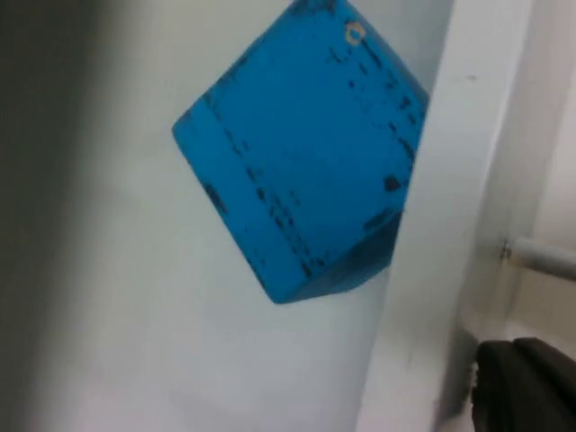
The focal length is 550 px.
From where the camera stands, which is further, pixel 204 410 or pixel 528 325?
pixel 204 410

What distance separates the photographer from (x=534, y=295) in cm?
14.2

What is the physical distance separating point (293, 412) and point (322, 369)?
0.061 ft

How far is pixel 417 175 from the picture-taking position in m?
0.098

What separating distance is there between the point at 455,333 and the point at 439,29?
99 millimetres

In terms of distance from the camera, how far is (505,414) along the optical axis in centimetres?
9.1

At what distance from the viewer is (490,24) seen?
9.4cm

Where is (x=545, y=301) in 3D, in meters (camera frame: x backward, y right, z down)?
(-0.141, 0.064, 0.019)

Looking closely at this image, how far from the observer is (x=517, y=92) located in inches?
3.78

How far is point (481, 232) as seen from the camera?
0.097 meters

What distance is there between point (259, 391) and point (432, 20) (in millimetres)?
130

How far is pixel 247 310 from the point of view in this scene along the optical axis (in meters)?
0.195

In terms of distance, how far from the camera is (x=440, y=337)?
95 mm

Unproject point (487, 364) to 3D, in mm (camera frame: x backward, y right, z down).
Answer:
(-109, 38, 27)

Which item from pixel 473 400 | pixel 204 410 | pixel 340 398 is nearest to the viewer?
pixel 473 400

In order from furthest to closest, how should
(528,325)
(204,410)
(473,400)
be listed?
(204,410), (528,325), (473,400)

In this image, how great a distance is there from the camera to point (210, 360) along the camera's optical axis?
204 millimetres

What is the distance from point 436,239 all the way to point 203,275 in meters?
0.127

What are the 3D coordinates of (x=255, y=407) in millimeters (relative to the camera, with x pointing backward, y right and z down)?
(-190, -12, 62)

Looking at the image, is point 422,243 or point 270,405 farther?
point 270,405

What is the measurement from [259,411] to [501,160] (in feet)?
0.415

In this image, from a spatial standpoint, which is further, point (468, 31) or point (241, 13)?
point (241, 13)

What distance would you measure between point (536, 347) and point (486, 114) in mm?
49
